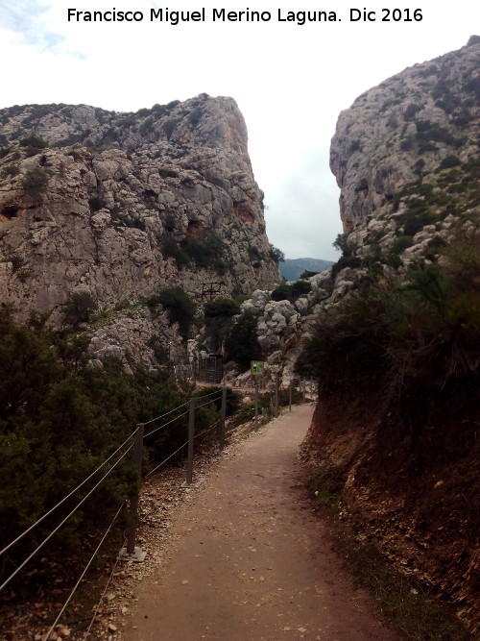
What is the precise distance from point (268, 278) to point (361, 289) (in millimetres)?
60604

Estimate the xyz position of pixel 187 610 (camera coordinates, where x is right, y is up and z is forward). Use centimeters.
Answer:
(-47, -261, 370)

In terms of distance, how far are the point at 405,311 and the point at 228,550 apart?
3.76m

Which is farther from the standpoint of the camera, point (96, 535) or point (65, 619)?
point (96, 535)

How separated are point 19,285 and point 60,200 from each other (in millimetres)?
10337

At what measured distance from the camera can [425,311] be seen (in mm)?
4945

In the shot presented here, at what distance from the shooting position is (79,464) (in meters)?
3.85

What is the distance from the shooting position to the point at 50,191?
42.4 metres

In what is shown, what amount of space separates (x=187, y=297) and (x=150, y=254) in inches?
269

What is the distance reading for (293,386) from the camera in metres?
28.0

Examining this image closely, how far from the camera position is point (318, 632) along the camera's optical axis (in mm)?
3400

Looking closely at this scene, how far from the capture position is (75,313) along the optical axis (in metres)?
39.2

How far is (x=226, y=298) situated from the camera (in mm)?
52625

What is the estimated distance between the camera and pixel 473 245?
580 cm

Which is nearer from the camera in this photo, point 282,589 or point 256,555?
point 282,589

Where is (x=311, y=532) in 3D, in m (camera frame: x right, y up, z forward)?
(0.95, -2.83, 5.48)

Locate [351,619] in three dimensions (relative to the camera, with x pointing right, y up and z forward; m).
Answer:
(0.97, -2.59, 3.56)

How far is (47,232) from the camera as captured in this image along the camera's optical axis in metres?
41.2

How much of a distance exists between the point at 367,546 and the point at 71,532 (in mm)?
3074

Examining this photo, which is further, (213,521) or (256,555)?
(213,521)

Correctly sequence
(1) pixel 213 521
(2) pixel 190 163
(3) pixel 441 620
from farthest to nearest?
(2) pixel 190 163 > (1) pixel 213 521 > (3) pixel 441 620

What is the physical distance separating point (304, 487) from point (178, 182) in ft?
191

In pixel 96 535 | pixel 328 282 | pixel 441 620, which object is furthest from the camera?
pixel 328 282
